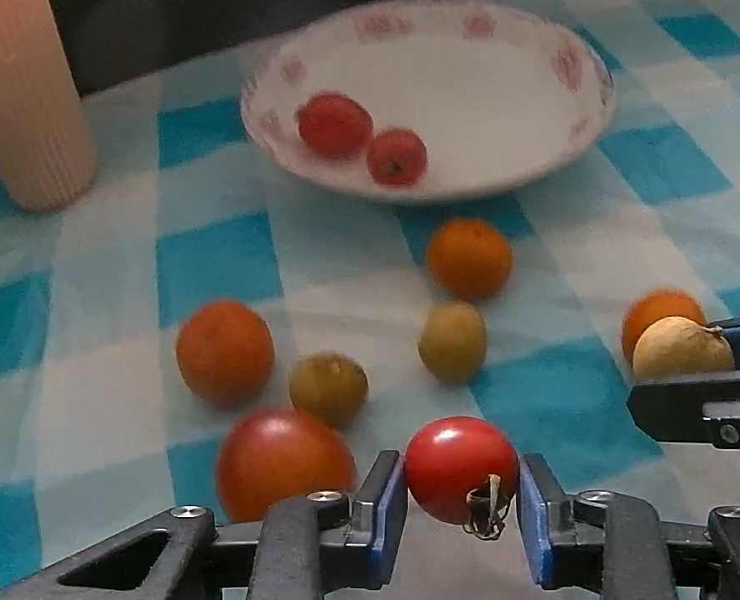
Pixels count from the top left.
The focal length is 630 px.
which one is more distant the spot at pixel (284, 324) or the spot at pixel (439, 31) the spot at pixel (439, 31)
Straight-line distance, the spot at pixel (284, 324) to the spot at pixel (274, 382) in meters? 0.026 meters
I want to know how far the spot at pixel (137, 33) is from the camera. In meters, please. 0.352 meters
